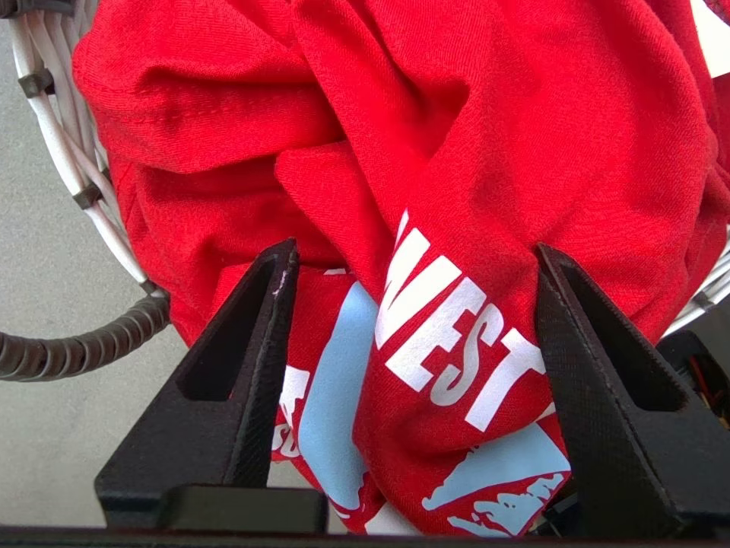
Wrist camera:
Can you see whether pixel <487, 268> or pixel <531, 509> is farther from the camera?
Options: pixel <531, 509> | pixel <487, 268>
pixel <531, 509>
Guess how far pixel <610, 246> is from the lens.
Options: 7.8 inches | 4.8 inches
4.8 inches
Estimate the real-world distance between the garment at <492, 152> and pixel <359, 326>.
Options: 7.3 inches | 2.1 inches | 3.9 inches
2.1 inches
From this vantage point, how far off is the garment at <492, 152>?
Options: 4.5 inches | 13.3 inches | 7.8 inches
4.5 inches
Distance of pixel <359, 326> from the lens?
Options: 3.2 inches | 5.0 inches
5.0 inches
Guess how far pixel <425, 103> is from the lens.
Options: 4.7 inches | 2.5 inches | 8.9 inches
4.7 inches
How far does the camera sit from pixel <453, 260>?
Options: 8.4 inches | 1.2 inches | 2.2 inches | 4.3 inches
4.3 inches
What depth does the camera see pixel <379, 186> at?
Options: 4.5 inches | 1.5 inches | 7.7 inches | 2.6 inches
4.5 inches
